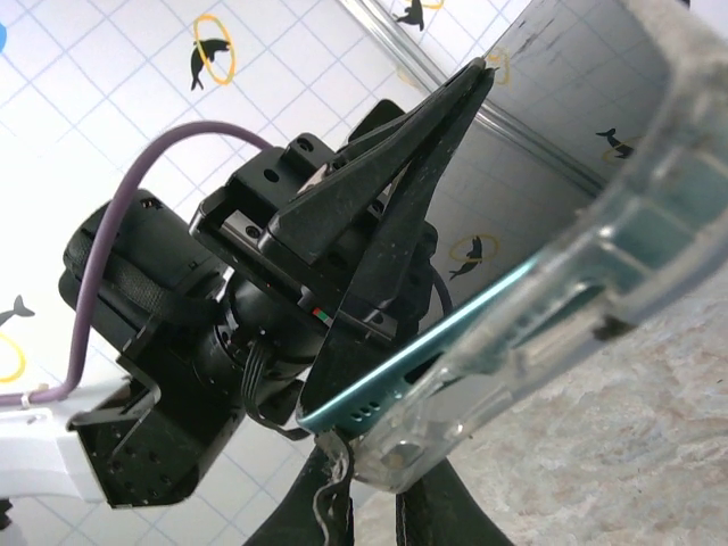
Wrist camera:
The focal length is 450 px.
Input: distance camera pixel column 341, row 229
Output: 143 millimetres
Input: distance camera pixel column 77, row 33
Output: 670 millimetres
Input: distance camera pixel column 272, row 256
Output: 154 millimetres
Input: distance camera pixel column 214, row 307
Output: 216 millimetres
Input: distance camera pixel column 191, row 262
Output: 218 millimetres
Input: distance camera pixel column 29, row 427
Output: 243 millimetres
